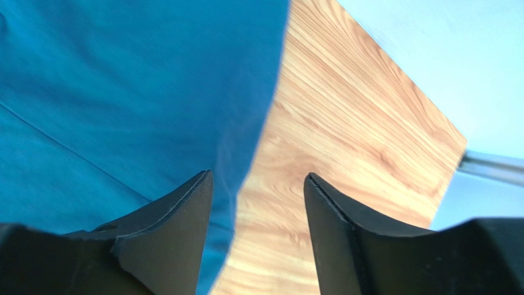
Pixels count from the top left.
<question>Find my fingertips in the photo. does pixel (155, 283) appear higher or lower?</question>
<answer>lower</answer>
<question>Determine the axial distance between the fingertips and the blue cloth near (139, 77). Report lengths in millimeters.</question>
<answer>54</answer>
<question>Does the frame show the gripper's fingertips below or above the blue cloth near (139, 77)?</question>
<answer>below</answer>
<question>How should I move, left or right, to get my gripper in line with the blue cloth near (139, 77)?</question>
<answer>left</answer>
